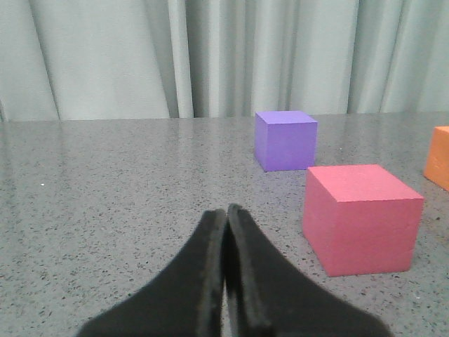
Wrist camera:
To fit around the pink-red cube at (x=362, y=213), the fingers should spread 3.3 inches.
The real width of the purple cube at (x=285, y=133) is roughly 3.1 inches.
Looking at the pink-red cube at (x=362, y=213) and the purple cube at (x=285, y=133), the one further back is the purple cube.
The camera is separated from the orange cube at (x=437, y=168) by 15.2 inches.
